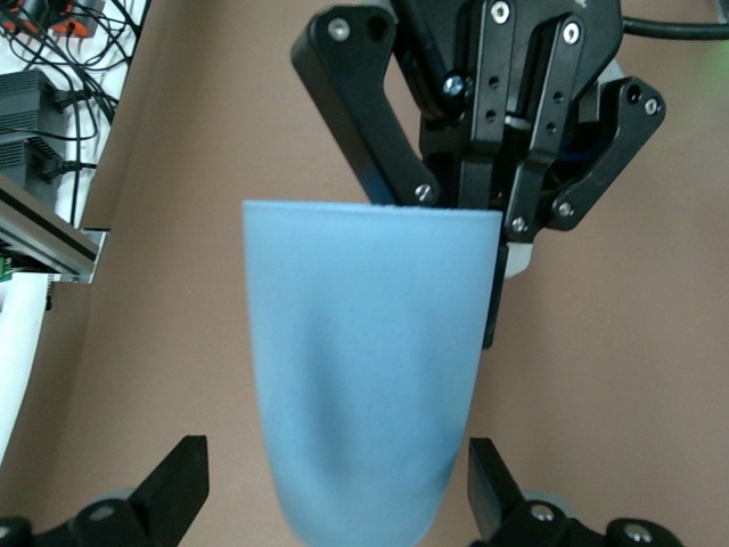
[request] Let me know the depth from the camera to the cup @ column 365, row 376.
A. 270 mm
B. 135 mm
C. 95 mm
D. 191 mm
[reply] B
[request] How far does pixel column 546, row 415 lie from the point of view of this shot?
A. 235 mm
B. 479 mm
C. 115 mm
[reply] B
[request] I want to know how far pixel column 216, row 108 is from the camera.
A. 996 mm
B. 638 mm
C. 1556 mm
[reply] B
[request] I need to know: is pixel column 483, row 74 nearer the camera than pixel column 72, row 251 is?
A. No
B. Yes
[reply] B
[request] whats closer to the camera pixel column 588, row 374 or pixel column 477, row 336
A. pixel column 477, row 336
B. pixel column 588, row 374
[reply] A
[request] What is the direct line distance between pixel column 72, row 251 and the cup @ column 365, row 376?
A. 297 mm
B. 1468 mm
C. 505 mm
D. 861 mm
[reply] C
